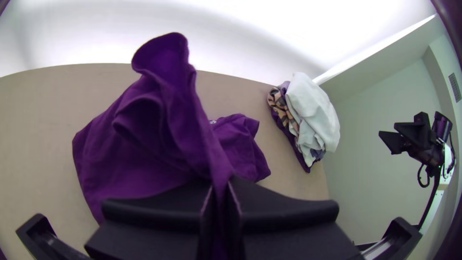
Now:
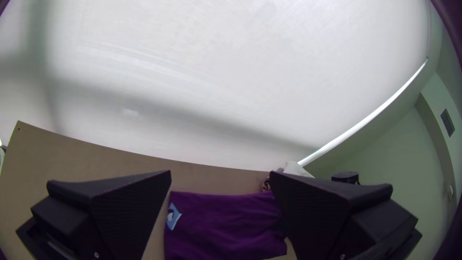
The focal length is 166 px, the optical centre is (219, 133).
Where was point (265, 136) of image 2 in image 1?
[267, 40]
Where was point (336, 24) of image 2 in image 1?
out of view
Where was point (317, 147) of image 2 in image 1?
[324, 67]
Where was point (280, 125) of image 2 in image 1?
[283, 28]
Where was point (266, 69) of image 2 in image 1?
out of view
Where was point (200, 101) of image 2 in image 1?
out of view
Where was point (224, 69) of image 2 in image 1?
out of view
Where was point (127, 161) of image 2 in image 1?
[101, 72]
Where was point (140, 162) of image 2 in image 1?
[116, 70]
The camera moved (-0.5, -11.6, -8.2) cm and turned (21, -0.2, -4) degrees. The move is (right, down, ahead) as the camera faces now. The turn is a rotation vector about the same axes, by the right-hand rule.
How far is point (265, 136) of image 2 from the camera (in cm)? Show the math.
Same point in image 1: (267, 40)
Lens distortion: too large to triangulate
Estimated depth ≈ 63.5 cm
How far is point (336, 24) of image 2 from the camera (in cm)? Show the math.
Same point in image 1: out of view, so can't triangulate
Estimated depth ≈ 25.2 cm
